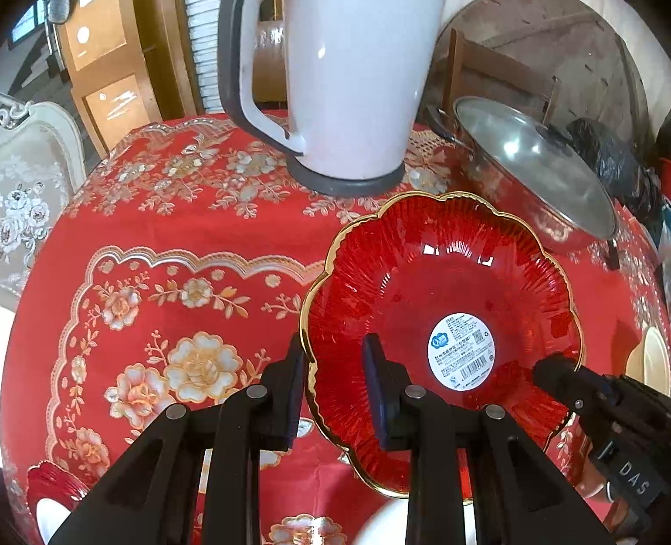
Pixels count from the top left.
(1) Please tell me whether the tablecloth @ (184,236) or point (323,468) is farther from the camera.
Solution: tablecloth @ (184,236)
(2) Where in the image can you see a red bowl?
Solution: (442,306)
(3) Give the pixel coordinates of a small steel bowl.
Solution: not found
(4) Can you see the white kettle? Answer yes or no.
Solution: yes
